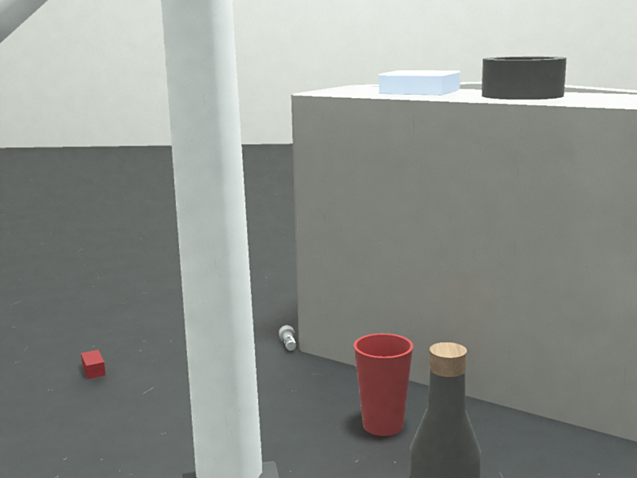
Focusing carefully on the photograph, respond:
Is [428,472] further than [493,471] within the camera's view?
No

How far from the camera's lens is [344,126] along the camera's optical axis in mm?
1032

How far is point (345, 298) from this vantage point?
1102mm

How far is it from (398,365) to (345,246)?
0.237 m

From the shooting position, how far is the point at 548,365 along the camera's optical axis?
946 mm

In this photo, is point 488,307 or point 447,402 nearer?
point 447,402

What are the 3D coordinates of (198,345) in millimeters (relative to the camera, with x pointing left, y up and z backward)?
(83, -74, -522)

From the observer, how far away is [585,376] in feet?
3.025

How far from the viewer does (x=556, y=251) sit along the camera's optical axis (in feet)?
2.970

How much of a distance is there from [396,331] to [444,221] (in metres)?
0.183

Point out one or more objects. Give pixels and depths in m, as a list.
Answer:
- cup (383, 381): 0.902 m
- box (419, 82): 1.022 m
- block (93, 364): 1.097 m
- bolt (287, 337): 1.181 m

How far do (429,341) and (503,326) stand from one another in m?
0.113

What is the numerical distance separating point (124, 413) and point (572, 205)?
2.059 ft

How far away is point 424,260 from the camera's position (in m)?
1.011

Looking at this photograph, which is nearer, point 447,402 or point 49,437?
point 447,402

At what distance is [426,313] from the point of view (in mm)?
1030

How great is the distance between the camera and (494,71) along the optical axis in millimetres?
943

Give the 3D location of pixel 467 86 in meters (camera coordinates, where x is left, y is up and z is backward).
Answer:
(-0.237, 0.244, -1.204)
